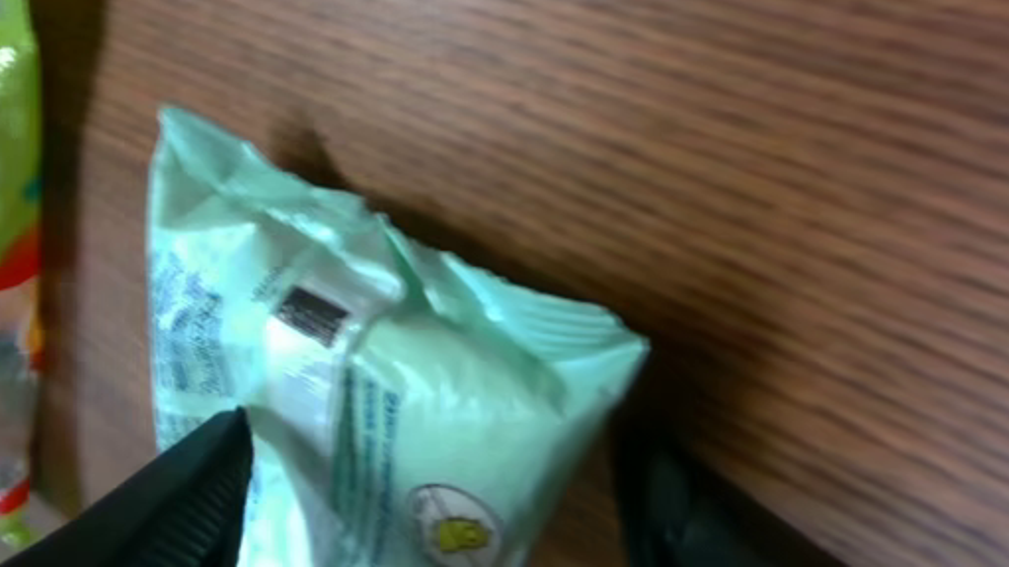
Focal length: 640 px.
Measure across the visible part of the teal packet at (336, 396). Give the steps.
Actual size ≈ 6.4 cm
Edge pixels: (152, 309), (555, 500)
Size in the image = √((555 − 152)² + (500 − 309)²) = 446 px
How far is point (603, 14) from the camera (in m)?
0.08
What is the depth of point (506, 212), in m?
0.10
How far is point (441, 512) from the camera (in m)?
0.08
